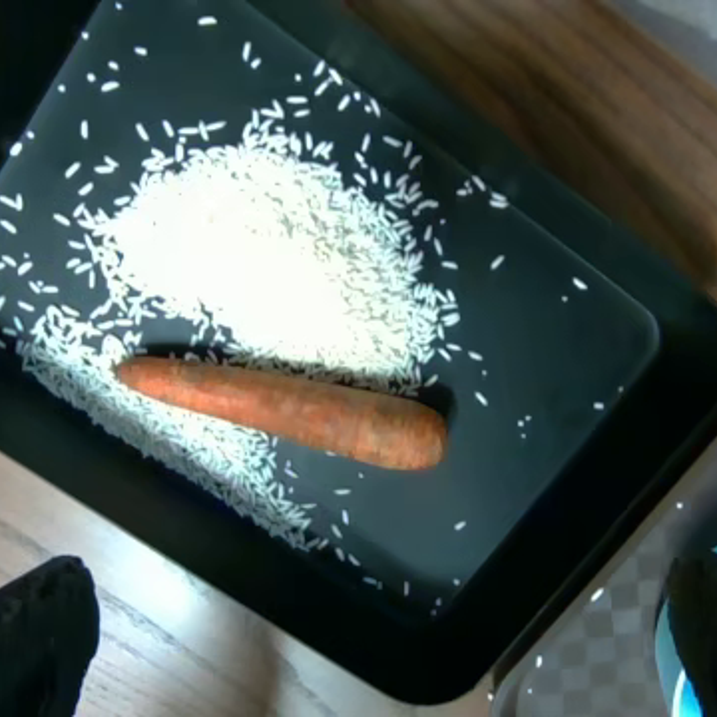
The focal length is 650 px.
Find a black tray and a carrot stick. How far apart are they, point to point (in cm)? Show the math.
Black tray: pixel (596, 461), depth ≈ 25.9 cm
Carrot stick: pixel (379, 429), depth ≈ 23.9 cm
Difference in the image plane ≈ 8.8 cm
Depth difference = 25.9 - 23.9 = 2.0 cm
Distance = √(difference in the image plane² + depth difference²) = √(8.8² + 2.0²) = 9.0 cm
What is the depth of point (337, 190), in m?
0.245
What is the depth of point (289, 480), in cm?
26.8
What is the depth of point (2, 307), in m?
0.253
